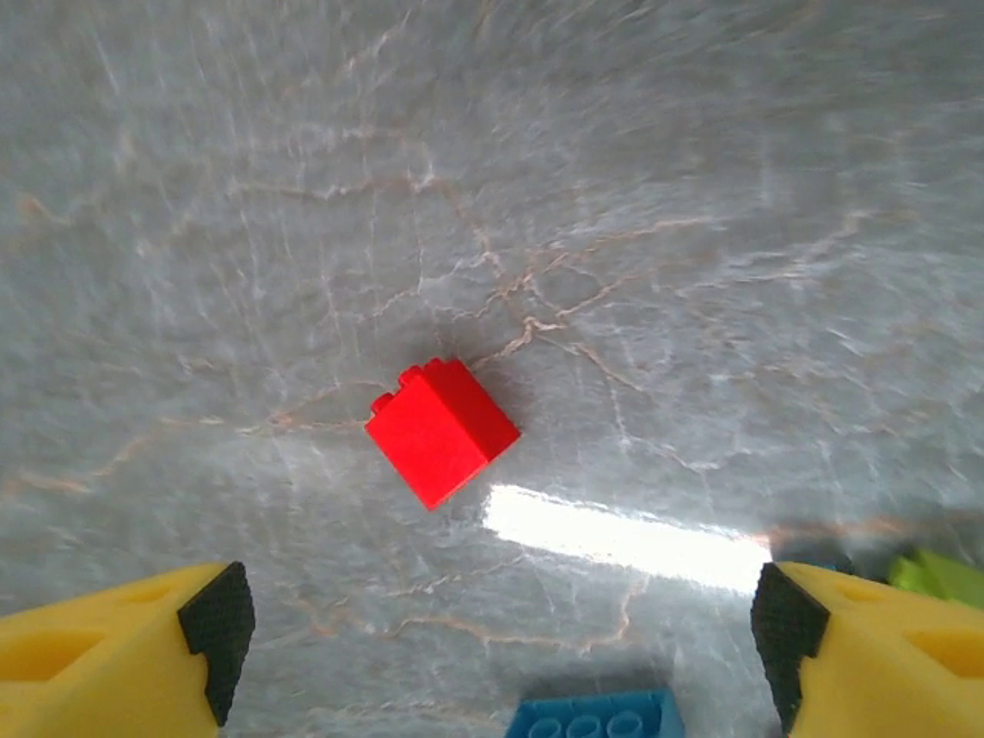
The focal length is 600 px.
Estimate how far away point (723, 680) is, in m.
0.21
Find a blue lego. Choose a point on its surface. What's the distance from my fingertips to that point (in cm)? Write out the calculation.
Where the fingertips would meet: at (500, 590), depth ≈ 9.3 cm
Blue lego: at (631, 714), depth ≈ 21.8 cm
Ahead = object depth − fingertip depth = 21.8 − 9.3 = 12.5 cm
Right of the fingertips ≈ 4.8 cm
Down from the fingertips ≈ 9.3 cm
Straight-line distance = √(ahead² + right² + down²) = √(12.5² + 4.8² + 9.3²) = 16.3 cm
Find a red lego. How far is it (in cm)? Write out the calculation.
Pixel: (438, 429)
Opposite edges: (400, 383), (476, 474)
Apparent size = √((476 − 400)² + (474 − 383)²) = 119 px
Physical size ≈ 4.0 cm
Depth = focal length × physical size ÷ apparent size = 600 × 4.0 ÷ 119 = 20.2 cm
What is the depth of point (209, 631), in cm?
8.1
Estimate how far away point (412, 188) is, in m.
0.23
